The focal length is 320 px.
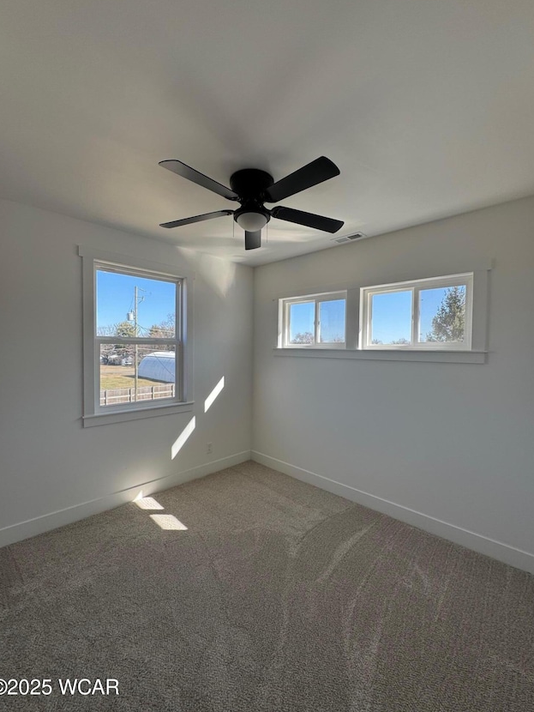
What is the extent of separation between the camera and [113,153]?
173 centimetres

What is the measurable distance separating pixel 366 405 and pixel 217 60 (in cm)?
274

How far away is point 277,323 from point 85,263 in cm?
211

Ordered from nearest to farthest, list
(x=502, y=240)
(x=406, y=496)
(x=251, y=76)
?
(x=251, y=76), (x=502, y=240), (x=406, y=496)

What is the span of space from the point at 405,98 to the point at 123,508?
3.54 m

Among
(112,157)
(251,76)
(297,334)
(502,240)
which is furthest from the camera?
(297,334)

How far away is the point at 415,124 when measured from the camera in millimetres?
1506

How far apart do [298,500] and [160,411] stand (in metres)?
1.65

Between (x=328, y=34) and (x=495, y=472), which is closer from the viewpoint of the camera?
(x=328, y=34)

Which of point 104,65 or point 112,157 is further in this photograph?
point 112,157

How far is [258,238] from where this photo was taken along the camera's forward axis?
225cm

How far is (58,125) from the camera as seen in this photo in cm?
152

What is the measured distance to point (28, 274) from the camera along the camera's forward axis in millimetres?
2427

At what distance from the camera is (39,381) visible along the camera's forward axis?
8.23 feet

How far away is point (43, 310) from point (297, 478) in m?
3.00

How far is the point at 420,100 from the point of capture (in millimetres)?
1363

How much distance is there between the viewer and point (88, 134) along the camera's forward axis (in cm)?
158

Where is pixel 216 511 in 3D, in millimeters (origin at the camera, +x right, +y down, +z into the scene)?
(-463, 1421, 2922)

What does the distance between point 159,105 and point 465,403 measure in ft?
8.94

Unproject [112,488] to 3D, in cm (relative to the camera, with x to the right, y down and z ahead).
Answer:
(-143, 123, 296)

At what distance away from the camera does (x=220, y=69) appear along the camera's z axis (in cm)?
122

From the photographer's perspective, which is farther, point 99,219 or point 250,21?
point 99,219

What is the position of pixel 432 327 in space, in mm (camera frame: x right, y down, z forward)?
(1434, -248, 2791)
